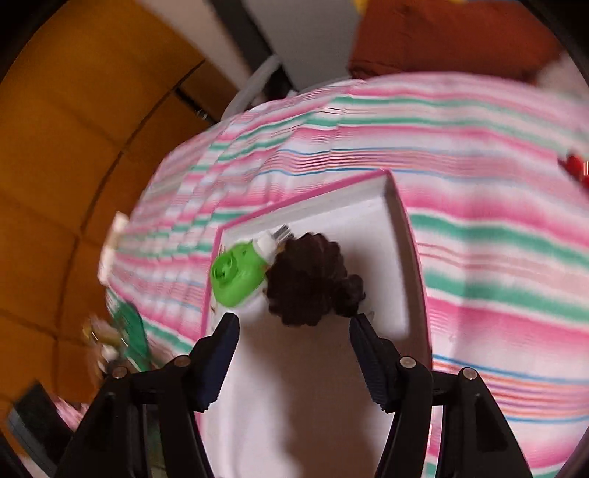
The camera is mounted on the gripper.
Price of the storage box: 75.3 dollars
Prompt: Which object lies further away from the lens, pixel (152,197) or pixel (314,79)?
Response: Pixel (314,79).

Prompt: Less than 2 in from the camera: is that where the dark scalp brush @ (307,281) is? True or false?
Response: False.

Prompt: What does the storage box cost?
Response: 75.3 dollars

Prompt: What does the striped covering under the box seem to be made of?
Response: Fabric

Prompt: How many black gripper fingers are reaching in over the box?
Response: Two

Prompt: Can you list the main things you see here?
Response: A white box, a green item, a dark knobbly object, striped fabric, a reddish-brown cushion and gripper fingers

